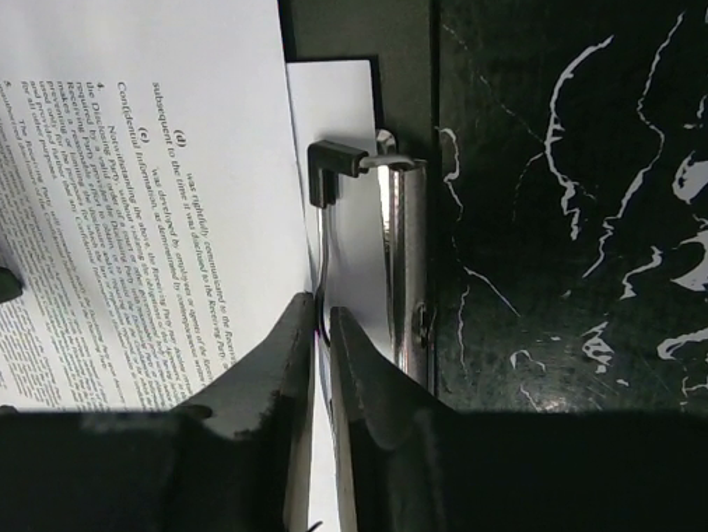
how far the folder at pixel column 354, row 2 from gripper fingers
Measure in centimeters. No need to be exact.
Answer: 8
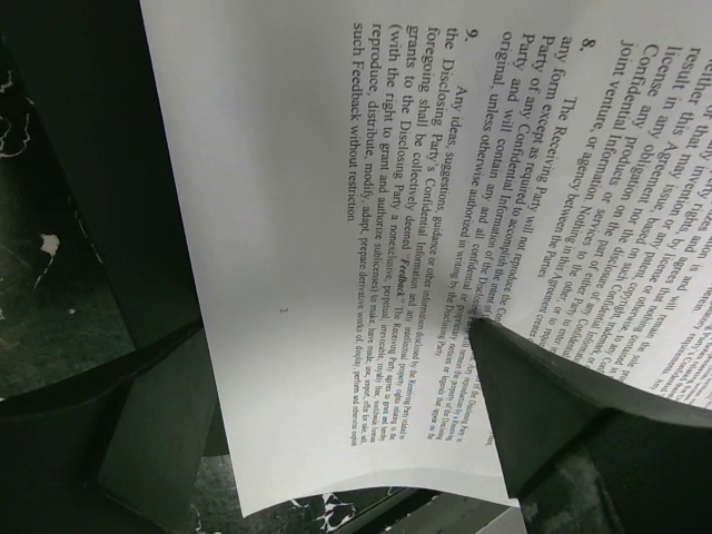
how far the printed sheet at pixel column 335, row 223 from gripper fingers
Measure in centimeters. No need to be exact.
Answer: 4
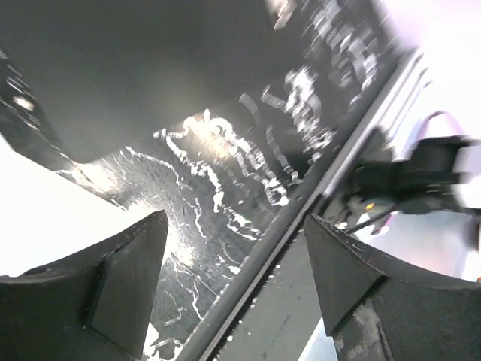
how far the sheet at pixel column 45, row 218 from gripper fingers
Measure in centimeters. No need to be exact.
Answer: 18
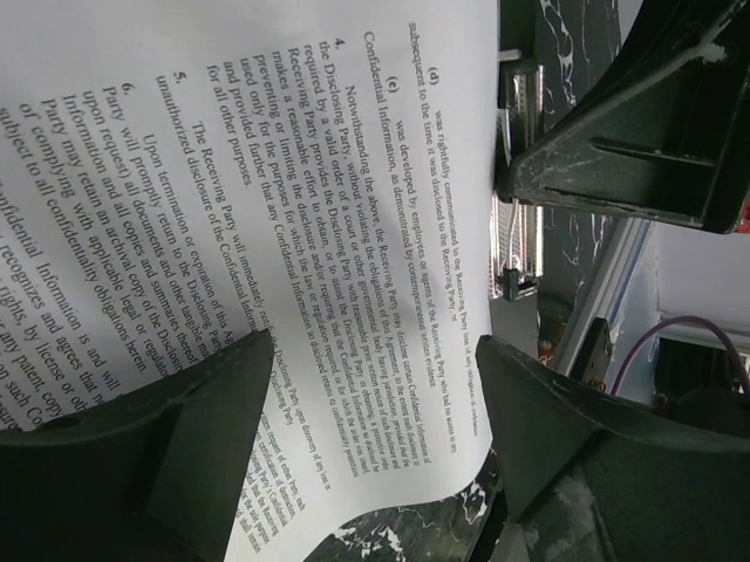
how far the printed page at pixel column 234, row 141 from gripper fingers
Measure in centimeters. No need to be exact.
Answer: 7
